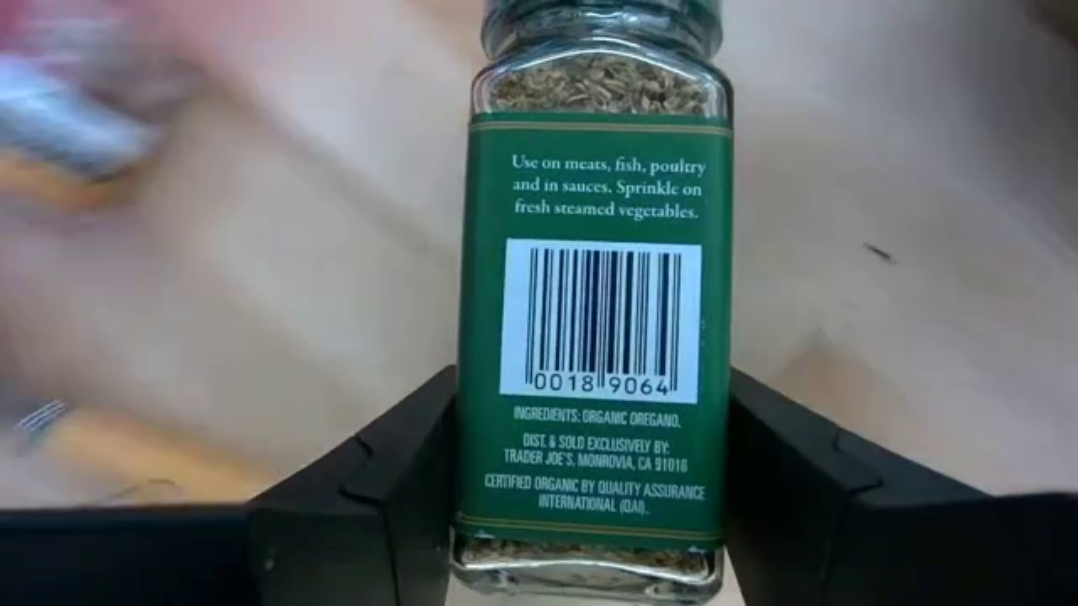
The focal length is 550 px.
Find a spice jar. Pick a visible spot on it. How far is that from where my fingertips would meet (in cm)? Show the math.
Where the fingertips would meet: at (589, 393), depth ≈ 10.9 cm
Spice jar: at (600, 209), depth ≈ 8.1 cm
Ahead = object depth - fingertip depth = 8.1 - 10.9 = -2.8 cm
Right of the fingertips ≈ -0.1 cm
Down from the fingertips ≈ -3.2 cm
Distance = √(ahead² + right² + down²) = √((-2.8)² + (-0.1)² + (-3.2)²) = 4.3 cm
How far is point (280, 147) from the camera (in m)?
0.16
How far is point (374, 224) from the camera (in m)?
0.15
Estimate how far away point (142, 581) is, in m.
0.04
